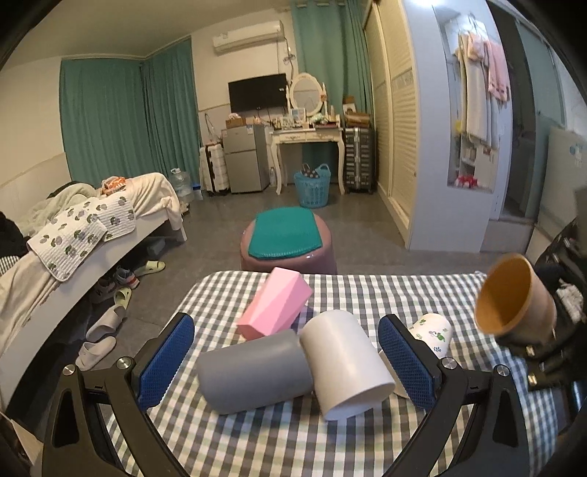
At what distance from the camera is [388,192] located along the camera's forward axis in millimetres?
1853

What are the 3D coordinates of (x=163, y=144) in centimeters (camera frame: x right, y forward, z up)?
(-192.3, 288.6, 167.7)

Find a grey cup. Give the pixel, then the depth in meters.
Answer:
(253, 370), 0.175 meters

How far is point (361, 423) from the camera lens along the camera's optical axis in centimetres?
16.6

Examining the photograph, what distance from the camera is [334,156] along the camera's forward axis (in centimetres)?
233.7

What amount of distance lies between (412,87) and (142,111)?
3543 mm

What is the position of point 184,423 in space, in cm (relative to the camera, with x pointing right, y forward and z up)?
(-11.0, 17.5, -18.7)

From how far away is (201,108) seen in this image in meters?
2.496

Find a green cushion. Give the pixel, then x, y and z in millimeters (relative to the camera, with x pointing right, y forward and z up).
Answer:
(288, 238), at (8, 599, 34)

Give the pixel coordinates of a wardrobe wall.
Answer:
(440,146)

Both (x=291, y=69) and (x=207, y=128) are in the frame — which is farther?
(x=207, y=128)

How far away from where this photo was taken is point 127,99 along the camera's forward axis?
2.088 m

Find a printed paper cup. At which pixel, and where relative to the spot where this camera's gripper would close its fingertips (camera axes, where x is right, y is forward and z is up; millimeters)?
(429,332), offset (146, 54, -47)

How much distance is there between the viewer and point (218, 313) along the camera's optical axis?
0.326 meters

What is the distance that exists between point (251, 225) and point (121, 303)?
101.5cm

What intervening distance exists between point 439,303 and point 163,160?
3.836 m

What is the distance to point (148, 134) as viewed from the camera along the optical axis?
272.6cm

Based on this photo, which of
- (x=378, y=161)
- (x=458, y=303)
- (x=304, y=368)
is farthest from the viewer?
(x=378, y=161)

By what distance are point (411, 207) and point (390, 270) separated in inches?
16.27

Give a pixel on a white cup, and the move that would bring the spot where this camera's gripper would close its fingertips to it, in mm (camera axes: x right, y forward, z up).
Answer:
(345, 363), offset (51, 39, -60)

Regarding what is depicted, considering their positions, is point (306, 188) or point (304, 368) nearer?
point (304, 368)

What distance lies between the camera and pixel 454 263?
113.1 cm

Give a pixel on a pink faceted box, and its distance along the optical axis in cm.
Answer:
(275, 308), 26.0 cm
